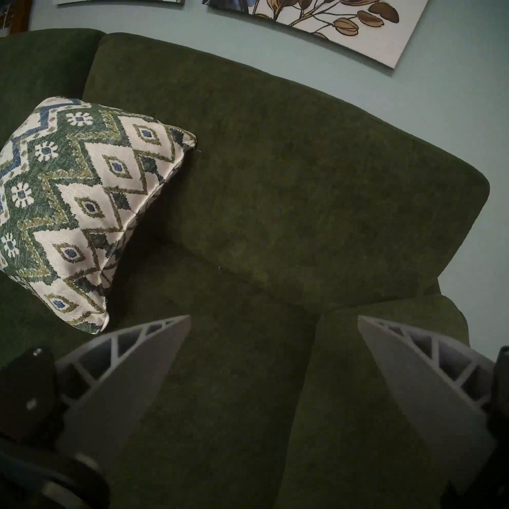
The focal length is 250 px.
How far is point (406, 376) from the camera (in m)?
0.075
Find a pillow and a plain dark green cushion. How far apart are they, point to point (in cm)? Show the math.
Pillow: at (65, 195), depth ≈ 34.3 cm
Plain dark green cushion: at (300, 193), depth ≈ 49.4 cm
Difference in the image plane ≈ 37.7 cm
Depth difference = 49.4 - 34.3 = 15.1 cm
Distance = sqrt(difference in the image plane^2 + depth difference^2) = sqrt(37.7^2 + 15.1^2) = 40.6 cm
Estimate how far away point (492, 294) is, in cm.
91.7
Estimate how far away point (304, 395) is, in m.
0.402
